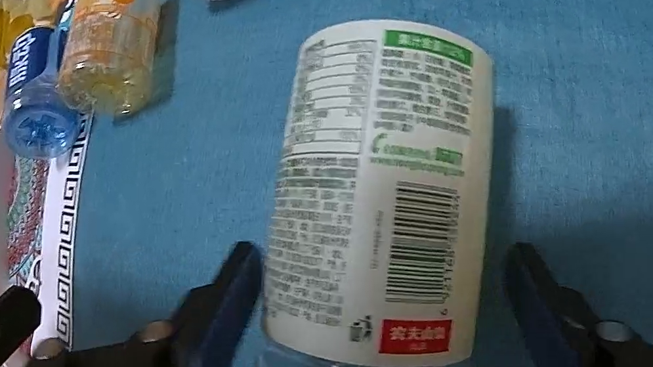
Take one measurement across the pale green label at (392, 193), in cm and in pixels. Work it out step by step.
Actual span ≈ 5.3 cm
Edge pixels: (277, 179), (485, 205)
Apparent span = √((485 - 277)² + (205 - 179)²) = 210 px
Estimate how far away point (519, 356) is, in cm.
12.0
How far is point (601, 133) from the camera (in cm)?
13.1
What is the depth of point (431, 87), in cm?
9.4
